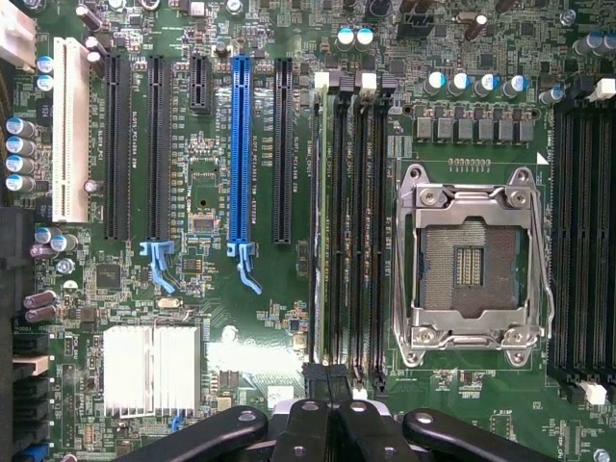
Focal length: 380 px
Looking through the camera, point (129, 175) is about 19.2 cm away.
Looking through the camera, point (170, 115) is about 19.2 cm away.
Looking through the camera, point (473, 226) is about 19.3 cm away.
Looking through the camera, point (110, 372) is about 18.3 cm away.
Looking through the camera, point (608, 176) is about 19.6 cm away.
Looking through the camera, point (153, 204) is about 19.0 cm away.
